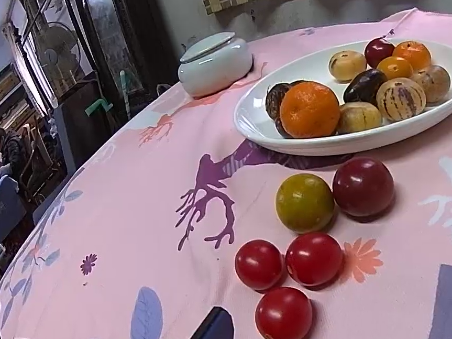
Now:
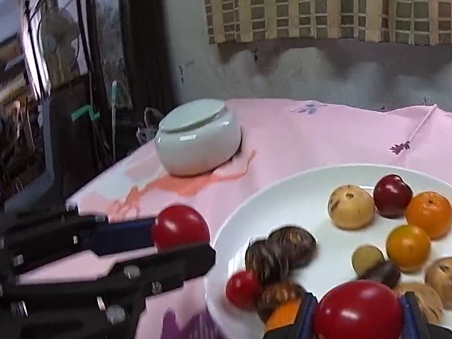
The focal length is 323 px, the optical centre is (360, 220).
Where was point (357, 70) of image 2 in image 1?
[349, 8]
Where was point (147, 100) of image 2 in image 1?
[157, 80]
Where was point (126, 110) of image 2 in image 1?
[138, 94]
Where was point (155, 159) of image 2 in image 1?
[179, 94]
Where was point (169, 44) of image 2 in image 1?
[168, 26]
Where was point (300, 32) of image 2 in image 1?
out of view
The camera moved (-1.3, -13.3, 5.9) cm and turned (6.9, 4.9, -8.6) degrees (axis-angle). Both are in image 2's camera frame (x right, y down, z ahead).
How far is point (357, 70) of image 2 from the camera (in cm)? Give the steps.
Match in image 1: (349, 8)
Lens distortion: too large to triangulate
Depth by eye ~ 95.6 cm
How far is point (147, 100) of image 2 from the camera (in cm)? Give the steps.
Match in image 1: (157, 80)
Lens distortion: too large to triangulate
Depth by eye ~ 114.6 cm
